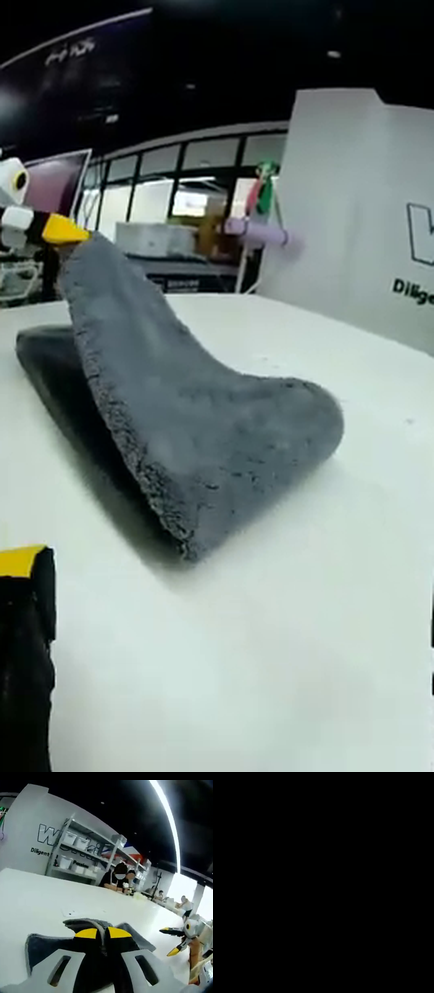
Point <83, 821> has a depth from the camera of 2.2 metres.
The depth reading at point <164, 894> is 5.4 metres.
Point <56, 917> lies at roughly 0.3 metres from the camera.
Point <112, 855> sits 2.6 metres from the camera.
